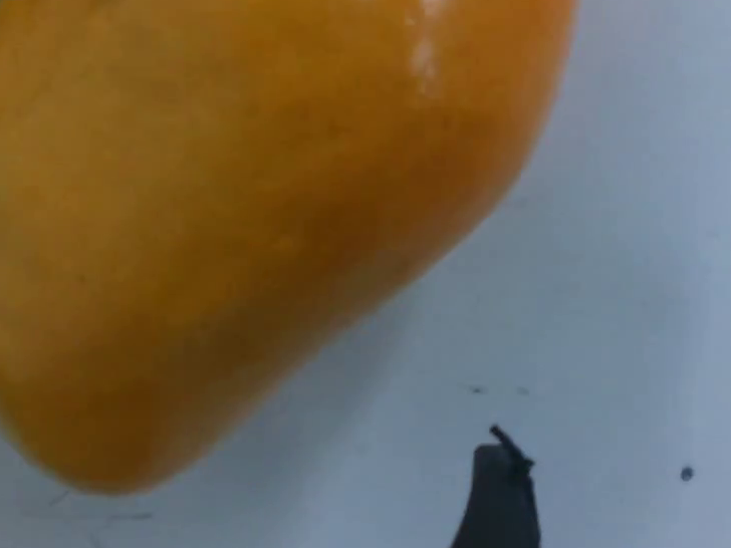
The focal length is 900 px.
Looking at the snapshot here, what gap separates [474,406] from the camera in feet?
0.551

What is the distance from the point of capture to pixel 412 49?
10.3 centimetres

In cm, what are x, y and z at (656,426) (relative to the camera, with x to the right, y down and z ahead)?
(5.3, 2.8, 16.4)

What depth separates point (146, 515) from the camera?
18.3 centimetres

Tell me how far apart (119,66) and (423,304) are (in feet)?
0.243

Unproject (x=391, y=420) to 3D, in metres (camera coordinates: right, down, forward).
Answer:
(0.005, 0.028, 0.171)

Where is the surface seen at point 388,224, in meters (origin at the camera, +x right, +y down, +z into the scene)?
(0.003, -0.006, 0.114)

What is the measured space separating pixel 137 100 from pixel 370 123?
0.093 feet

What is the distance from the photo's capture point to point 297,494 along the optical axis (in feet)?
0.580

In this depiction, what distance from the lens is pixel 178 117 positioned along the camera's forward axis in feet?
0.360

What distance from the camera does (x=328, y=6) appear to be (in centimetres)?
10.4

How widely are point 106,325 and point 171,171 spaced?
0.021 m

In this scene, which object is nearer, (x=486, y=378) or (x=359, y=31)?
(x=359, y=31)

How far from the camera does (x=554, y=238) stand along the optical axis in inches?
6.27

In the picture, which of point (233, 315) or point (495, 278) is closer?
point (233, 315)

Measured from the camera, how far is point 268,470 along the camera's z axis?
177mm

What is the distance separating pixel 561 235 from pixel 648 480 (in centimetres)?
4.9

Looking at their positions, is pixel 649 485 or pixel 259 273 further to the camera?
pixel 649 485

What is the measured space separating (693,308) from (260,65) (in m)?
0.093

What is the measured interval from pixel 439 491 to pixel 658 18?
0.094m

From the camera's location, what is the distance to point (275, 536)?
0.588 feet
